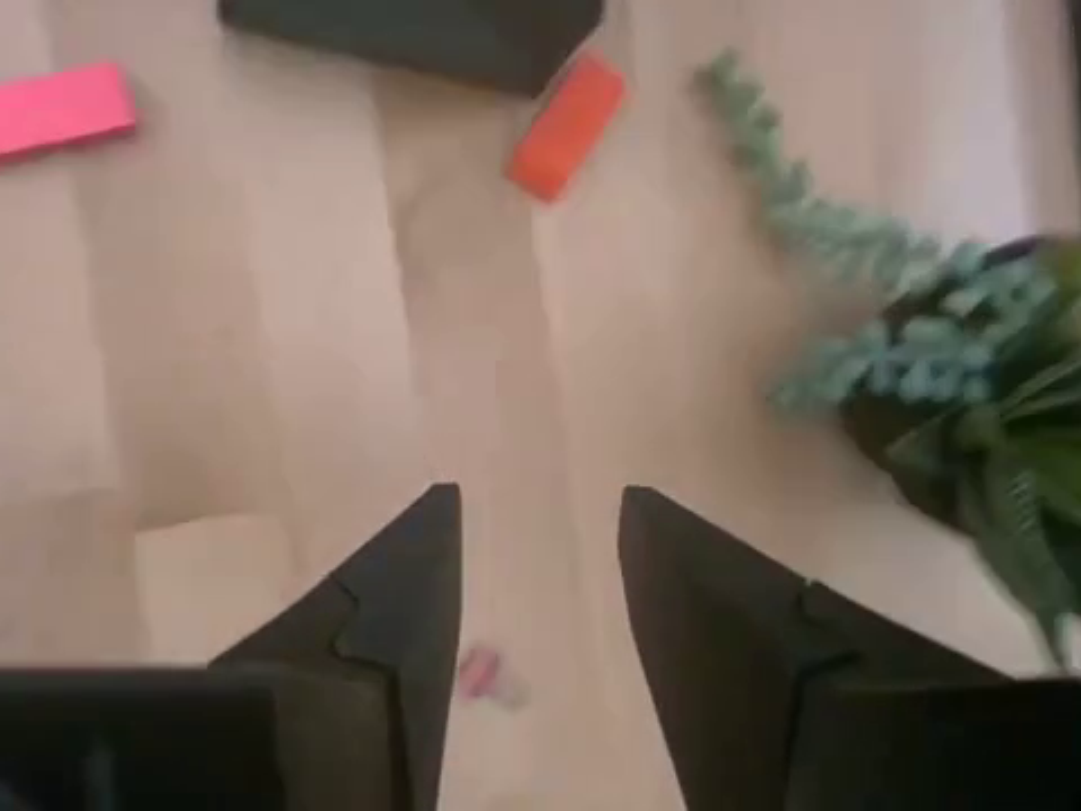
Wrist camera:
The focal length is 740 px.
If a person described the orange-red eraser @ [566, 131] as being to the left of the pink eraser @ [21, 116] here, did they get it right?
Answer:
no
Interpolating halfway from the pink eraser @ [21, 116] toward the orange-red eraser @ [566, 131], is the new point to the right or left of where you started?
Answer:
right
